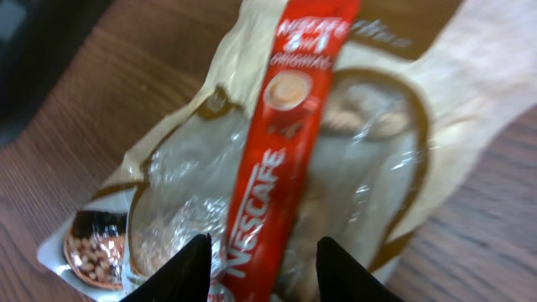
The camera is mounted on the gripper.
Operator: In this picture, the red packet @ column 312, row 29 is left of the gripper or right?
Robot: right
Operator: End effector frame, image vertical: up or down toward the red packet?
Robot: up
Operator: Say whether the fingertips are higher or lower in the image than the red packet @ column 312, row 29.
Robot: lower
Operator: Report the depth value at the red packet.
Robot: 11.6 cm
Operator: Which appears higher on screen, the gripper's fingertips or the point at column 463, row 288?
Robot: the gripper's fingertips
